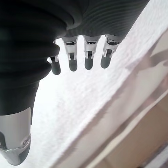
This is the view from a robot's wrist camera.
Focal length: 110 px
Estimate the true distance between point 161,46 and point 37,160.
38.4 centimeters
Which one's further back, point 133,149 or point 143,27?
point 133,149
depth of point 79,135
26.0 centimeters
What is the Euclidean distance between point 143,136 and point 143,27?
25.7 centimeters
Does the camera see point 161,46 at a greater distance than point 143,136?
nope
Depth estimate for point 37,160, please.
26.6 centimeters
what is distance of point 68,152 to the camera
26.9 centimeters
